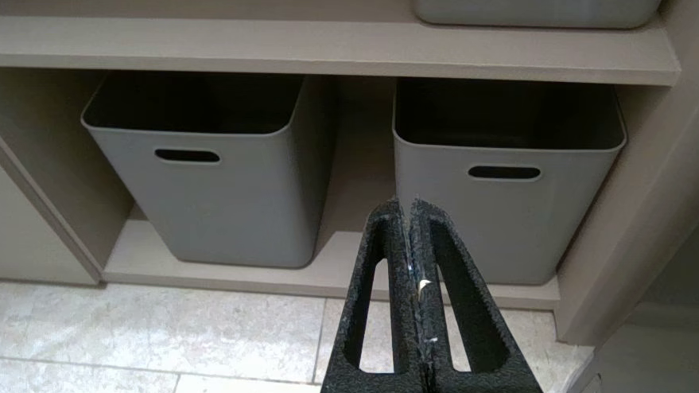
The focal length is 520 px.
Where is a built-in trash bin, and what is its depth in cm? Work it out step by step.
Pixel: (523, 156)
Endpoints: (396, 178), (599, 185)
Size in the image = √((599 − 396)² + (185 − 178)²) = 203 px
Physical size ≈ 23.0 cm
Depth = focal length × physical size ÷ size in the image = 520 × 23.0 ÷ 203 = 58.9 cm
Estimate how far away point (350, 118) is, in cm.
101.1
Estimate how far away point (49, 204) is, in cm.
68.6
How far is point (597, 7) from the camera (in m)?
0.460
